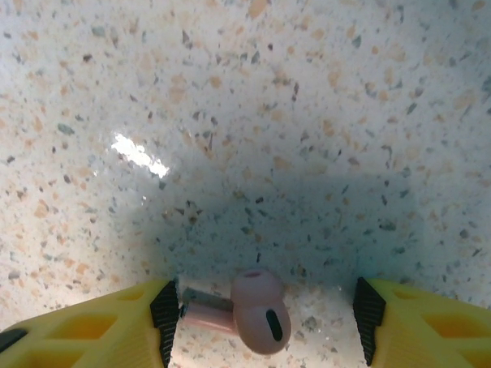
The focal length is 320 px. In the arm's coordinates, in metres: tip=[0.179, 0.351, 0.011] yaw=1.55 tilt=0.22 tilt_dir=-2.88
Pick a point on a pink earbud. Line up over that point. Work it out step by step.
Pink earbud: pixel (258, 318)
Going straight down, the gripper lands at: (265, 295)
Gap right in the image ≈ -0.001 m
Gap up in the image ≈ 0.000 m
Image right, in the arm's axes = (cos(yaw), sin(yaw)) = (cos(1.55), sin(1.55)) = (0.021, 1.000)
Image up, in the arm's axes = (-sin(yaw), cos(yaw)) = (-1.000, 0.021)
Move = gap right × image right + gap up × image up = -0.001 × (0.021, 1.000) + 0.000 × (-1.000, 0.021) = (0.000, -0.001) m
Goal = tip + move = (0.179, 0.351) + (0.000, -0.001) = (0.179, 0.350) m
Distance to move = √(0.000² + (-0.001)²) = 0.001 m
Lined up before the move (within 0.02 m)? 0.001 < 0.02, so yes
